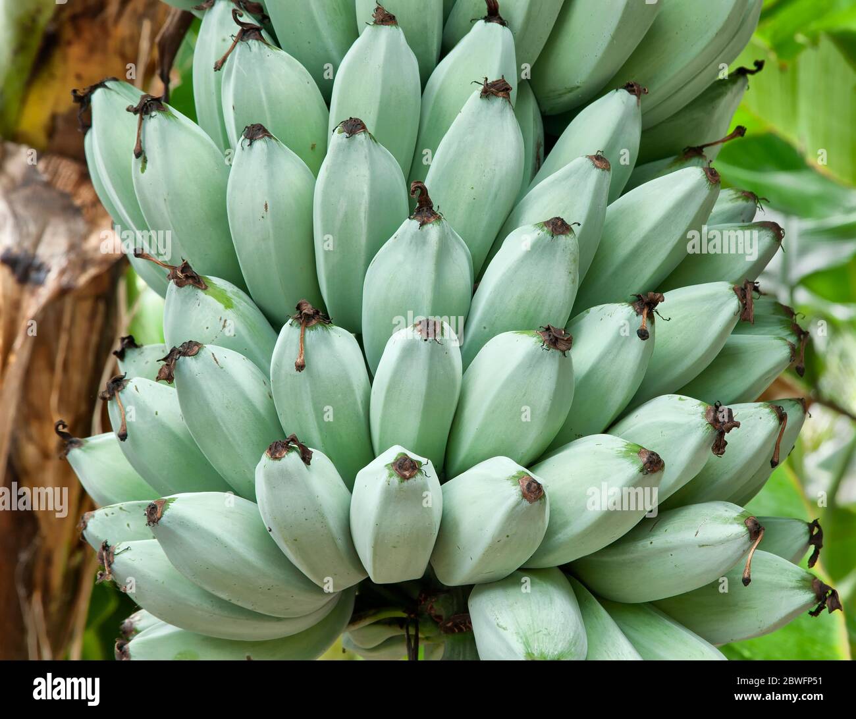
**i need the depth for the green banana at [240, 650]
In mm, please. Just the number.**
565

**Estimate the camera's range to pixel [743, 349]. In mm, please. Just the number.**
608

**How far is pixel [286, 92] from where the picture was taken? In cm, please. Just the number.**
57.9

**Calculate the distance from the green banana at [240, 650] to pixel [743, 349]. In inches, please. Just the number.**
11.1

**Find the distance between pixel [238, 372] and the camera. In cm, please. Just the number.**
54.0

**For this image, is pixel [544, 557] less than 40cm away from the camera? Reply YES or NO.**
NO

